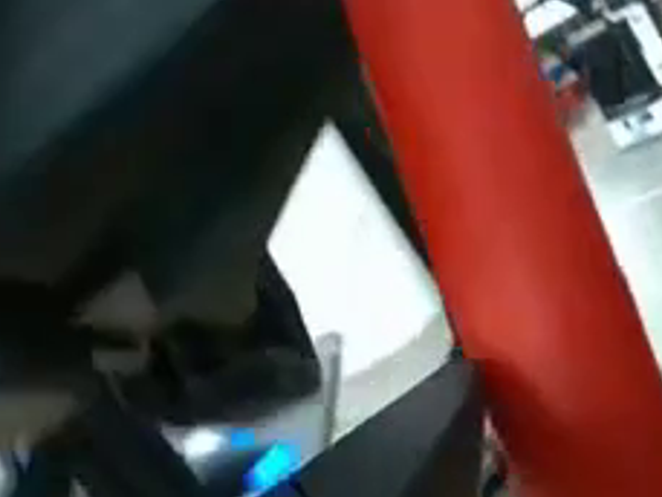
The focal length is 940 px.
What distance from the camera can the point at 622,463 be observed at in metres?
0.10

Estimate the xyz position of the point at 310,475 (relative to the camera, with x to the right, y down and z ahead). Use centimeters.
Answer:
(-0.1, 1.9, 7.9)

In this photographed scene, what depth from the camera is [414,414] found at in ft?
0.30

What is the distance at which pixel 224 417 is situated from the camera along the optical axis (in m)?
0.18

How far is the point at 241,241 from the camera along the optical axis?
0.472 feet

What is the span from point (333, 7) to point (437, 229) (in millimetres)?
38

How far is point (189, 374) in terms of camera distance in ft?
0.60

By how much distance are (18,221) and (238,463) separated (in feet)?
2.20

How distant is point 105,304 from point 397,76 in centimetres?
5.8

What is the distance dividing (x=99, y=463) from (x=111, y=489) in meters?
0.01

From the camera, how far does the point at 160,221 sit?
0.14 meters

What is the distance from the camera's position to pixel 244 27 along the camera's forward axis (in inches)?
4.45

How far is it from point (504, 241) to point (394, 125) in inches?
0.83

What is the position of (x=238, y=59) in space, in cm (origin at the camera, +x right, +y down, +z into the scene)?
(-1.0, -2.2, 11.6)

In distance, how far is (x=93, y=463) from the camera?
479 millimetres

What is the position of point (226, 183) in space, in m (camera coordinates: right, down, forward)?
(-0.014, -0.009, 0.140)

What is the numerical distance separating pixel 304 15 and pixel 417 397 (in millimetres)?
52

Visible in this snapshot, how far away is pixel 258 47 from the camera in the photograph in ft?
0.39
